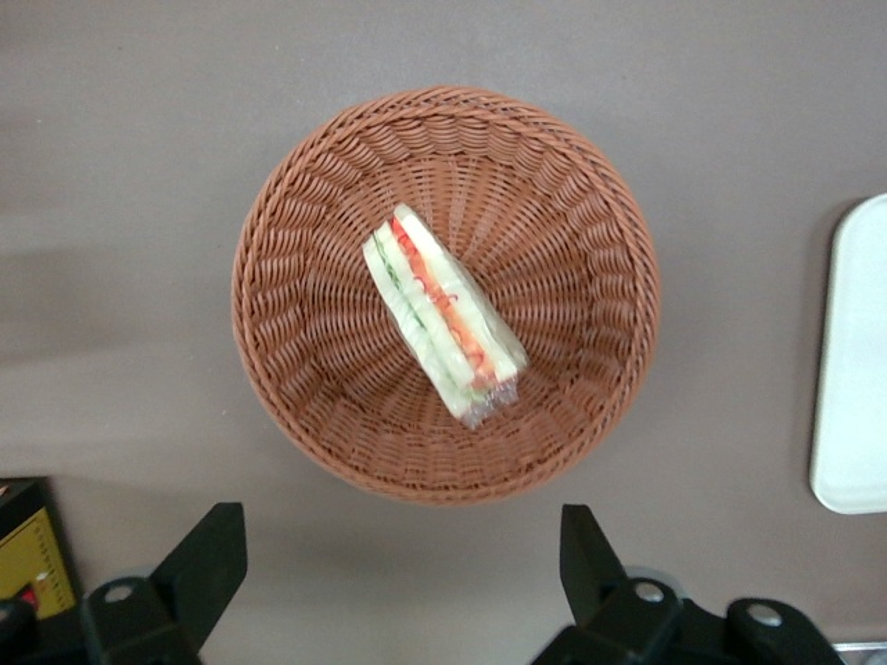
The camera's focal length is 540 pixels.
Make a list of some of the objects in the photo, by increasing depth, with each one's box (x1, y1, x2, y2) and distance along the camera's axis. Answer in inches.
wrapped sandwich: [363, 204, 528, 428], 12.1 in
brown wicker basket: [233, 87, 660, 504], 15.3 in
white plastic tray: [811, 194, 887, 514], 17.8 in
black yellow box: [0, 478, 80, 619], 18.1 in

